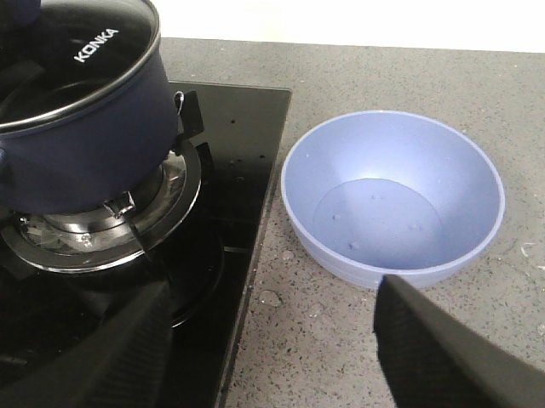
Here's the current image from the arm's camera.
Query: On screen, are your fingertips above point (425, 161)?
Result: No.
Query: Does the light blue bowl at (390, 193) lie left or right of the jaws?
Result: Should be right.
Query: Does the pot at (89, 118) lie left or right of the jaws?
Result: Should be left.
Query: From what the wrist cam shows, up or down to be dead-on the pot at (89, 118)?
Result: Go up.
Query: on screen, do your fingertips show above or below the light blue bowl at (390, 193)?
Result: The fingertips appear below the light blue bowl at (390, 193) in the picture.
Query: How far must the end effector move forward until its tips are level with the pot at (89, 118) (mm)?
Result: About 151mm, forward only.
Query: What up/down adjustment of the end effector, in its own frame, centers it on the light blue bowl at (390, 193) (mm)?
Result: Move 55mm down.
